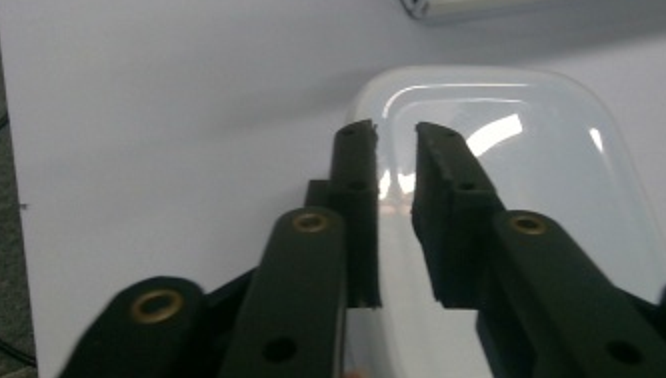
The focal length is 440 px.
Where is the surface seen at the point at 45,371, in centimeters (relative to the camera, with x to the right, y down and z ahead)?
(-10.2, 6.4, 16.4)

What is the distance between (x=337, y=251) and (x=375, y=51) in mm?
186

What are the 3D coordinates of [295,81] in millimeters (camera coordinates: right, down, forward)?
(-19, -55, 220)

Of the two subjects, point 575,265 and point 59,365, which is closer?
point 575,265

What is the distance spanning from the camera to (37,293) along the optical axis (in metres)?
0.172

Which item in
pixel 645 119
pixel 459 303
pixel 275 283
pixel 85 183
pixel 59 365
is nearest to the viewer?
pixel 275 283

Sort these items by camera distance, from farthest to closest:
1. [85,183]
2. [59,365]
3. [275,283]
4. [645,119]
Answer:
[645,119]
[85,183]
[59,365]
[275,283]

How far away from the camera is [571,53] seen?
263mm

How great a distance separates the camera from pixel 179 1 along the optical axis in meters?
0.224

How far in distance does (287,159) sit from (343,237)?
5.24 inches

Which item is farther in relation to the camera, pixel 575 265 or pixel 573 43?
pixel 573 43

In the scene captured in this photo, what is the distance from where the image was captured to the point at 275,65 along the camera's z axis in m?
0.221

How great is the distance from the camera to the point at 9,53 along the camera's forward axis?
0.665 ft

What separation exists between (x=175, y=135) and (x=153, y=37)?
5.4 cm

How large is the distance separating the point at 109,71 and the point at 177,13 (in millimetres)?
45

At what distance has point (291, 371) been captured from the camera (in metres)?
0.052

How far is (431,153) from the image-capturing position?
0.099 metres

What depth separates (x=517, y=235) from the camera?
0.074 m

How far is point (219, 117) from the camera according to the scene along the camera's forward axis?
206 millimetres

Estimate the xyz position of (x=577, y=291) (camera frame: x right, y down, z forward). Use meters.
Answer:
(0.035, 0.015, 0.060)

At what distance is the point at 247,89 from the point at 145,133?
0.165ft

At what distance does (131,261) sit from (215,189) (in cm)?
4.3

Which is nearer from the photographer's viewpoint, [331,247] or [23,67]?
[331,247]
